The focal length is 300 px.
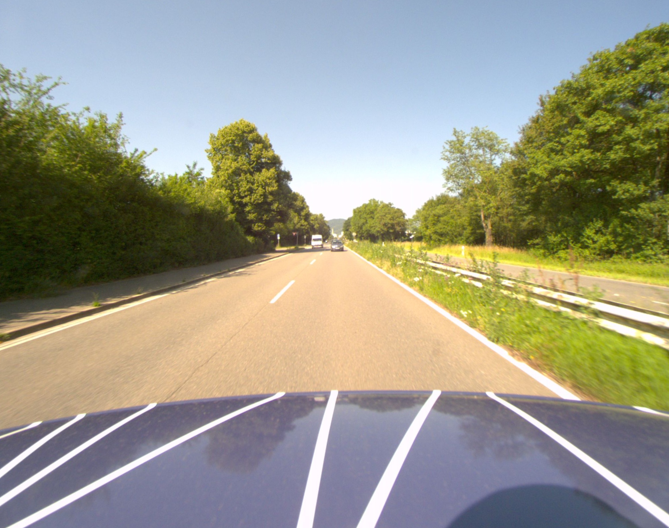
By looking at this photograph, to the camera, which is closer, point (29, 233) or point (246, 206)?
point (29, 233)

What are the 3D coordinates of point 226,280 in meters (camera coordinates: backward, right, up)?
(-13.51, -4.81, -0.69)

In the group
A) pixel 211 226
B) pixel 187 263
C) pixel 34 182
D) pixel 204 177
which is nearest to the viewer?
pixel 34 182

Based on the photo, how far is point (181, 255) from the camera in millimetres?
16059

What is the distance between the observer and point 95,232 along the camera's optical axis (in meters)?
11.0

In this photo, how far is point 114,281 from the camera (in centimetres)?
1155

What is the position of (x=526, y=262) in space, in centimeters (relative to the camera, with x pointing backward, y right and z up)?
(-2139, 1345, 13)

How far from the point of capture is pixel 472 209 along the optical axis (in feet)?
158

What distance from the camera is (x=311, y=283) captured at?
1154 cm

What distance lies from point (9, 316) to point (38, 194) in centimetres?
361

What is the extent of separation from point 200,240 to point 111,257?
715 centimetres

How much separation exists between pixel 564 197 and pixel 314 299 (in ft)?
66.1

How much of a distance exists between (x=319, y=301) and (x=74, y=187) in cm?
856

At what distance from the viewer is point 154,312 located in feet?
25.3

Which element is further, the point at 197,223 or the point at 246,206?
the point at 246,206

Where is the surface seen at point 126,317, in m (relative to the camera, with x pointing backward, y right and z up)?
(-7.23, -4.89, -1.24)

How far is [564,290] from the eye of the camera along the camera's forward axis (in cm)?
973

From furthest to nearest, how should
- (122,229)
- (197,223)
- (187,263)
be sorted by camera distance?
(197,223) → (187,263) → (122,229)

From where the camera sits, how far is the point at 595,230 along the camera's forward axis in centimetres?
1818

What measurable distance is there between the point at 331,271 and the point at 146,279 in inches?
327

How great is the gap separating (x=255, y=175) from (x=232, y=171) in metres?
2.64

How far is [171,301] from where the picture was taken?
29.8ft
